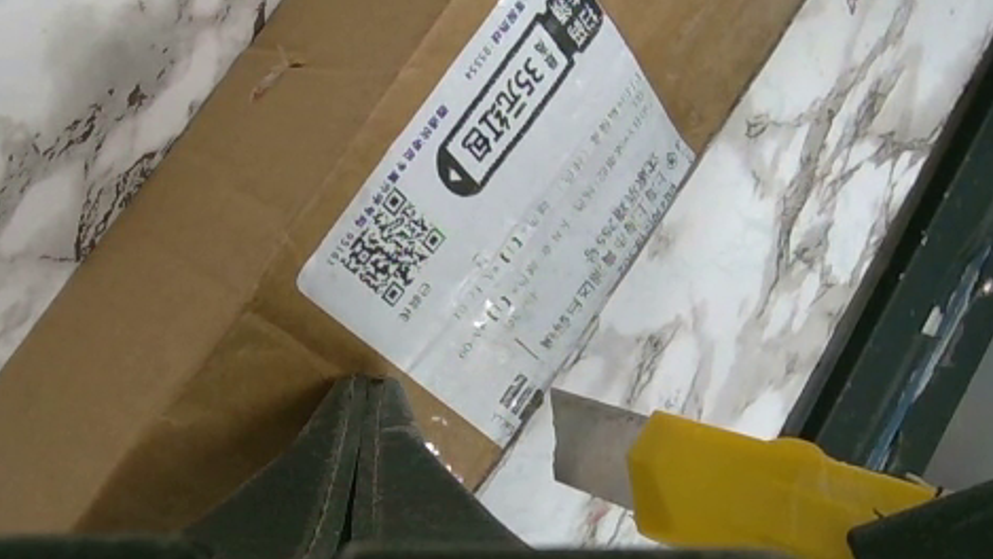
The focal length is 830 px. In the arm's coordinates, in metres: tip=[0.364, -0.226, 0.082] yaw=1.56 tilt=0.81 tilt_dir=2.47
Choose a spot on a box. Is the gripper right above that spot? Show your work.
Box: at (460, 164)
Spot straight below the gripper: (226, 304)
Error right in the picture ≈ 0.018 m
Error up in the picture ≈ 0.040 m
Picture right, in the arm's axes = (cos(yaw), sin(yaw)) = (cos(1.56), sin(1.56)) = (0.011, 1.000)
Picture up, in the arm's axes = (-sin(yaw), cos(yaw)) = (-1.000, 0.011)
Move = error right × picture right + error up × picture up = 0.018 × (0.011, 1.000) + 0.040 × (-1.000, 0.011) = (-0.040, 0.018) m
Goal = tip + move = (0.364, -0.226) + (-0.040, 0.018) = (0.324, -0.208) m
Distance to move = √((-0.040)² + 0.018²) = 0.044 m
Lined up (within 0.02 m)? 0.044 ≥ 0.02, so no
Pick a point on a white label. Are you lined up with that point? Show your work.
White label: at (473, 263)
Spot straight below the gripper: (226, 304)
Error right in the picture ≈ 0.022 m
Error up in the picture ≈ 0.021 m
Picture right, in the arm's axes = (cos(yaw), sin(yaw)) = (cos(1.56), sin(1.56)) = (0.011, 1.000)
Picture up, in the arm's axes = (-sin(yaw), cos(yaw)) = (-1.000, 0.011)
Move = error right × picture right + error up × picture up = 0.022 × (0.011, 1.000) + 0.021 × (-1.000, 0.011) = (-0.021, 0.022) m
Goal = tip + move = (0.364, -0.226) + (-0.021, 0.022) = (0.343, -0.204) m
Distance to move = √((-0.021)² + 0.022²) = 0.030 m
Lined up (within 0.02 m)? 0.030 ≥ 0.02, so no
